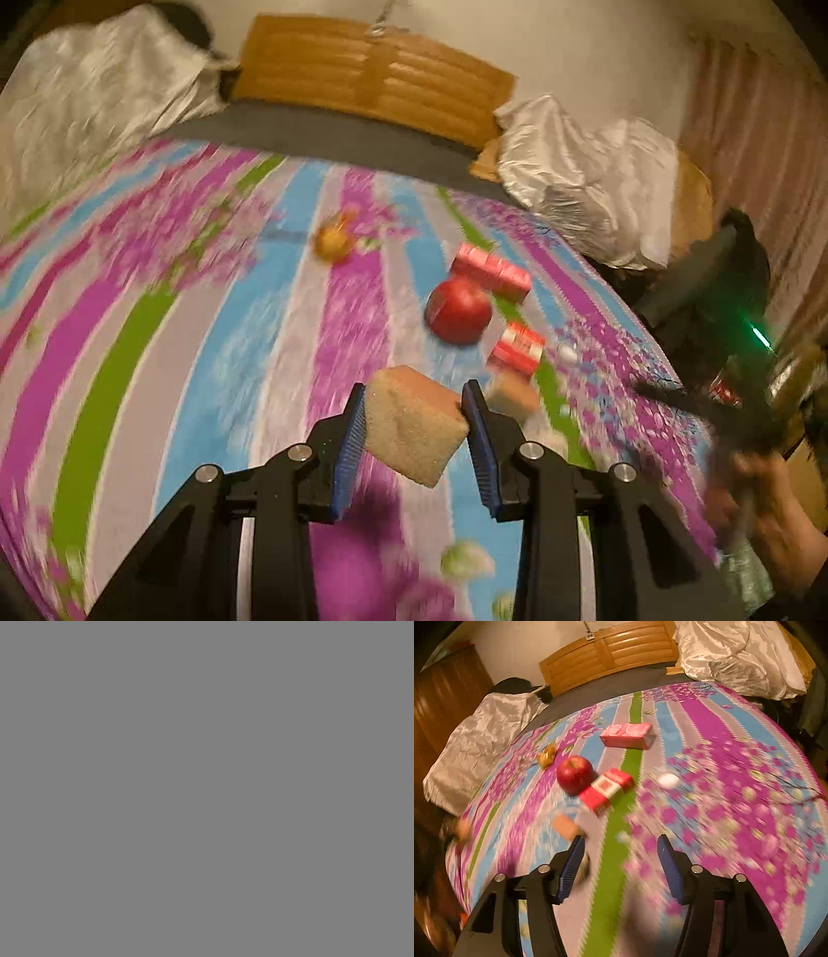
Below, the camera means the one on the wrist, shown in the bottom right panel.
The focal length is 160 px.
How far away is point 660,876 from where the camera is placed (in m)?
0.17

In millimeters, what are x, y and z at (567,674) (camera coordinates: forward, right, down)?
(1268, -572, -1328)

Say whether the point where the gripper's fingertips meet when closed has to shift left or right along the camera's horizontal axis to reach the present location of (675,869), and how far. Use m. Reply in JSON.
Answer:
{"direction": "right", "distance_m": 0.029}

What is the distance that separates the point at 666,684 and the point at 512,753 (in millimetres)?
921

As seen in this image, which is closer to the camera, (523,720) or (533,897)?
(533,897)

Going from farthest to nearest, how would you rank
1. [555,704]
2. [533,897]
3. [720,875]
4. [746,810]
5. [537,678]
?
[537,678], [555,704], [746,810], [720,875], [533,897]

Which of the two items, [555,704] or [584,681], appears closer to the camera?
[555,704]

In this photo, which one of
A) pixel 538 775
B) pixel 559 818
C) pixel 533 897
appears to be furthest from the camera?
pixel 538 775

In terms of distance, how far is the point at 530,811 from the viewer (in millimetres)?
333

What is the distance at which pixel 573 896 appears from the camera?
0.608 feet

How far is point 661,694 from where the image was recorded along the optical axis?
54.4cm

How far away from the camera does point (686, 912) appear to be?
0.427ft

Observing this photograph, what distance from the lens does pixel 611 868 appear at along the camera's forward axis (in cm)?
19.8

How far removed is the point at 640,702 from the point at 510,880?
645 millimetres

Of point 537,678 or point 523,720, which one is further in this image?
point 537,678

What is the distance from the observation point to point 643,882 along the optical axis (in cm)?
17.2

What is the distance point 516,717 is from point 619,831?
1.56 metres

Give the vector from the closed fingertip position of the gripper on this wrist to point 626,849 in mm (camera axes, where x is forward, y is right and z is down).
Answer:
(80, 7, 34)

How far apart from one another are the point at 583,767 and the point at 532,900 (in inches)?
10.56

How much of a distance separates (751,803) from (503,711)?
1.84 m

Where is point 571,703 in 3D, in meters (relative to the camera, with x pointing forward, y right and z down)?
(0.923, -0.338, -0.643)

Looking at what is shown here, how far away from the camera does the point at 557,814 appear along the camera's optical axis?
29.6 centimetres

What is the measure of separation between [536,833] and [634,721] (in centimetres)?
40.2

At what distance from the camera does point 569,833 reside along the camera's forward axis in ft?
0.72

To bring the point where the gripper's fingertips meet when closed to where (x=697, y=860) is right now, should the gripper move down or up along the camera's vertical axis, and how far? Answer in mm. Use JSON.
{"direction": "down", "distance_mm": 40}

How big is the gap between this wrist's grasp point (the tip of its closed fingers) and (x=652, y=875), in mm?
84

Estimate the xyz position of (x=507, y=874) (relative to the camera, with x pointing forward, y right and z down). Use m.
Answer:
(0.238, -0.233, 0.159)
